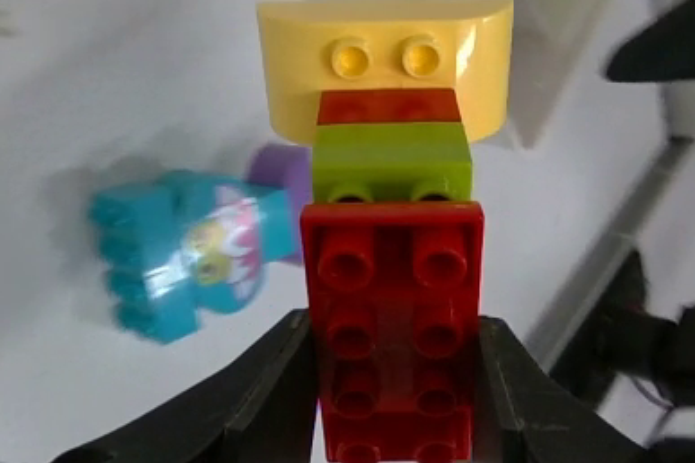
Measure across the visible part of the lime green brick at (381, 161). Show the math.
Real size ~ 3.0 cm
Endpoints: (313, 163), (469, 160)
Size in pixels = sqrt((469 - 313)**2 + (163 - 160)**2) = 156 px
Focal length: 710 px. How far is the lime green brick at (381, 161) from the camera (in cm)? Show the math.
Depth = focal length * real size / size in pixels = 710 * 3.0 / 156 = 13.7 cm
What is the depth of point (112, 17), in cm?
28.7
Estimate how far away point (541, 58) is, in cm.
41.1
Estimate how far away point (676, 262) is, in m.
0.821
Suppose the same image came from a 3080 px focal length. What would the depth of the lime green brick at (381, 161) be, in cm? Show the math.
Depth = focal length * real size / size in pixels = 3080 * 3.0 / 156 = 59.2 cm
